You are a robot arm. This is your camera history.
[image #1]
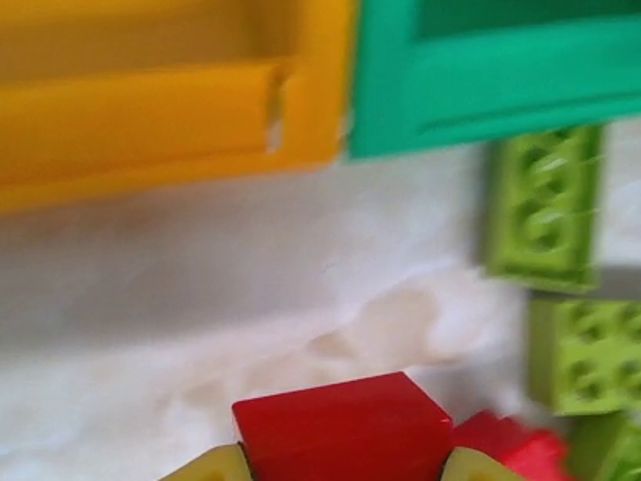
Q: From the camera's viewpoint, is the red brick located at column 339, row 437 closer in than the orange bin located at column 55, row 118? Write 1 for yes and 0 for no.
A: 1
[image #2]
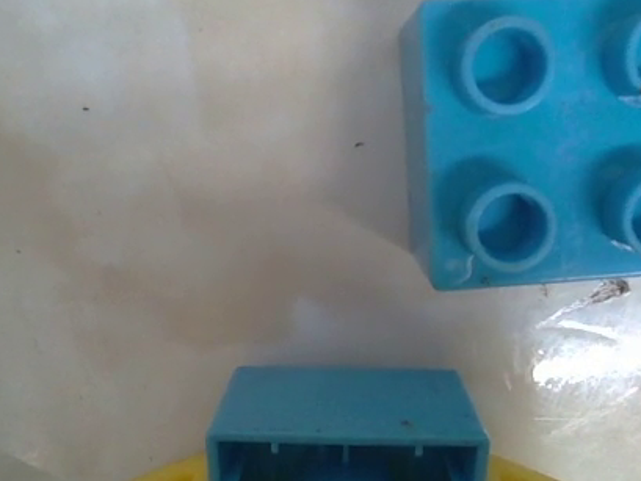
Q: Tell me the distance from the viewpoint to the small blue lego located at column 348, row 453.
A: Roughly 7.4 centimeters.
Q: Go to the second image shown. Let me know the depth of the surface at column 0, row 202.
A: Roughly 8.8 centimeters.
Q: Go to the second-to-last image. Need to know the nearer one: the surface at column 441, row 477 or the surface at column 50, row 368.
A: The surface at column 441, row 477.
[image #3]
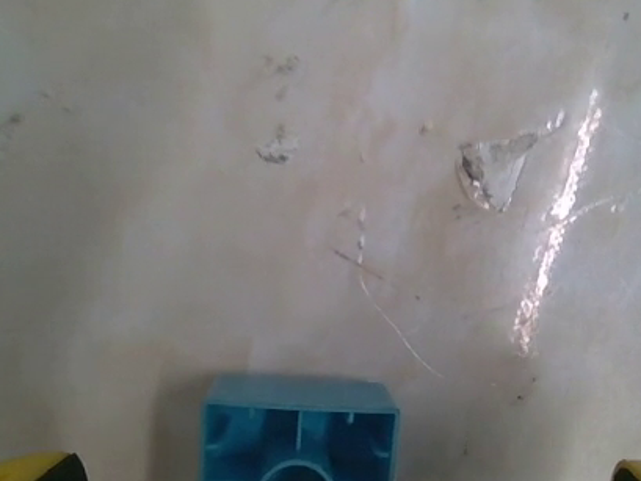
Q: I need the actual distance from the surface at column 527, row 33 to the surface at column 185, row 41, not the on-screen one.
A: Roughly 6.7 centimeters.
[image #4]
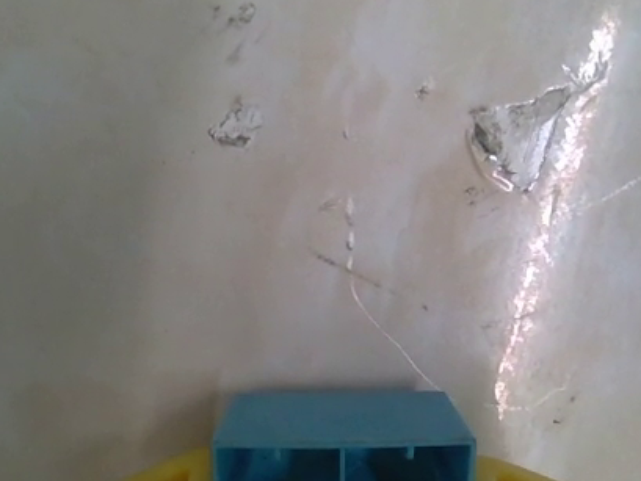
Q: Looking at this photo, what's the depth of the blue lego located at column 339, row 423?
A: Roughly 8.1 centimeters.
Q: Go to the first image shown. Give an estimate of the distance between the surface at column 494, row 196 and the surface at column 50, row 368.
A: Roughly 13.2 centimeters.
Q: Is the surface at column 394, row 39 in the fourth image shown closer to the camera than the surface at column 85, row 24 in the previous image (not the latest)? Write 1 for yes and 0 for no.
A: 1
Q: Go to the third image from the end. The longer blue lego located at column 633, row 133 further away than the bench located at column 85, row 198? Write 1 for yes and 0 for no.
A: 0
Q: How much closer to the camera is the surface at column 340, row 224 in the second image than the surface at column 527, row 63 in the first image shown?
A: 5.7 centimeters.
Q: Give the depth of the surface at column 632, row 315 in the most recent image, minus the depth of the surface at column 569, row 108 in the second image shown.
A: 3.4 centimeters.
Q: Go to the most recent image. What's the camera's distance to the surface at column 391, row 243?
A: Roughly 9.6 centimeters.
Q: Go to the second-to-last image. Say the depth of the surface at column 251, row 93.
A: Roughly 12.1 centimeters.
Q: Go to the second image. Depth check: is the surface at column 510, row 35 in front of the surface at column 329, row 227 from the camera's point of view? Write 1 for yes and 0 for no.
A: 1
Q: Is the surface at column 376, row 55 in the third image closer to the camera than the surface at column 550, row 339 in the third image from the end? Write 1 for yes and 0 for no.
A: 0
